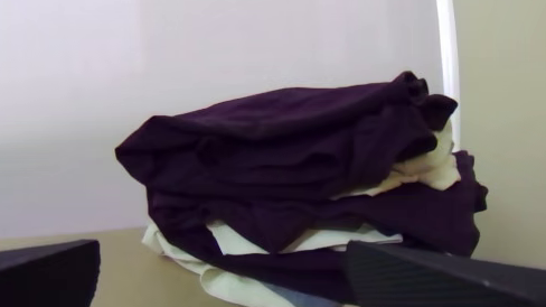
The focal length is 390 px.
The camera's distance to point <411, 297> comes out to 2.9 inches.
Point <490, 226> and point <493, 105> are 8.8 inches apart.
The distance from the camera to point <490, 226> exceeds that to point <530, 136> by 4.4 inches.
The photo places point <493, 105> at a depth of 23.9 inches.
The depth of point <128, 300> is 13.5 inches.
